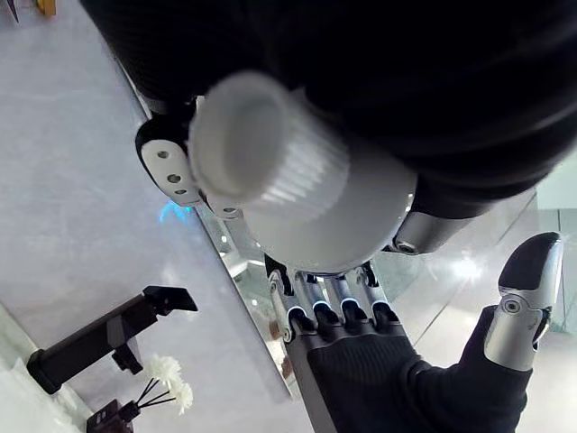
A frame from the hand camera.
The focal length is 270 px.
For the point at x=335, y=270 versus the point at x=528, y=291, closer to the camera is the point at x=335, y=270.
The camera is separated from the point at x=495, y=415 by 0.11 m.
The point at x=506, y=190 sits 0.06 m from the camera.
The point at x=524, y=368 sits 0.12 m from the camera.
Seen from the camera, the point at x=309, y=327 lies at a depth of 0.14 m.
The point at x=276, y=184 appears at a camera distance of 0.07 m.
